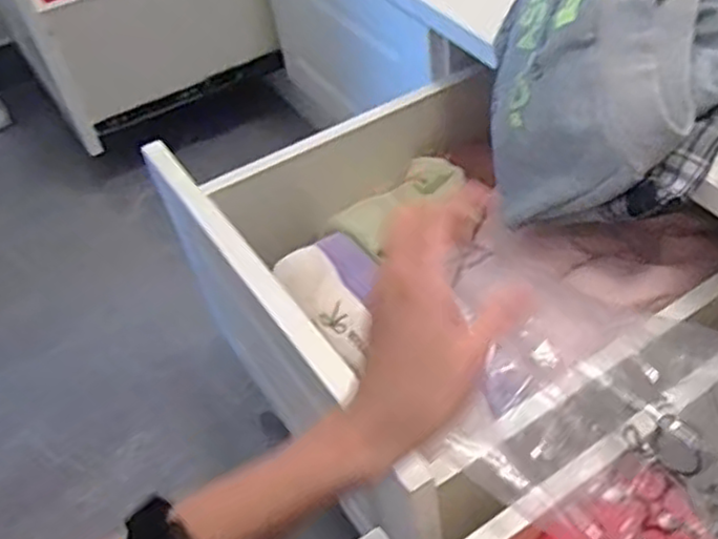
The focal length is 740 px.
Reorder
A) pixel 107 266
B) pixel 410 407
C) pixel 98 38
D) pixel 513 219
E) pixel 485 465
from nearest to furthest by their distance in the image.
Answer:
pixel 410 407, pixel 485 465, pixel 513 219, pixel 98 38, pixel 107 266

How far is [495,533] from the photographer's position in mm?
513

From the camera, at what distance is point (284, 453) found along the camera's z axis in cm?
35.2

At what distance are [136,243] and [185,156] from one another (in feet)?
0.79

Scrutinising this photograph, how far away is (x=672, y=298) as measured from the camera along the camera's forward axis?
0.64m

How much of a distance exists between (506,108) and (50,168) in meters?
0.92

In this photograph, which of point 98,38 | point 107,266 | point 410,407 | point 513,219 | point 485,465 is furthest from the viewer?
point 107,266

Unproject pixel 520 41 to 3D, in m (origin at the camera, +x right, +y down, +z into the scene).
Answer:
(0.159, -0.221, 0.716)

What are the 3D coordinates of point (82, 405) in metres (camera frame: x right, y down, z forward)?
(-0.362, 0.181, 1.033)

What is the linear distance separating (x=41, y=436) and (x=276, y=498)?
0.77 meters

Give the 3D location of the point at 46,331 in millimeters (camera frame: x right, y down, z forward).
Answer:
(-451, 92, 1149)

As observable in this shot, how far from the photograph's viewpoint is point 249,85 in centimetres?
139.1

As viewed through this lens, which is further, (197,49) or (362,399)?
(197,49)

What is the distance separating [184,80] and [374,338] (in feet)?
3.50

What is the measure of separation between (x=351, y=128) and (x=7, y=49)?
32.84 inches

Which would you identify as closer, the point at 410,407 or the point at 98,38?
the point at 410,407

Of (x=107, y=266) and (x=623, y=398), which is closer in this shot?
(x=623, y=398)

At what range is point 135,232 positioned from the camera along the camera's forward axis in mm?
1314

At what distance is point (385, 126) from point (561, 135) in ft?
0.94

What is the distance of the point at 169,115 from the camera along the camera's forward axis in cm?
134.1

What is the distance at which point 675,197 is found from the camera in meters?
0.60

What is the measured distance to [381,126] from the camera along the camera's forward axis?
35.09 inches

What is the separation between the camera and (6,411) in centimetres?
108.0
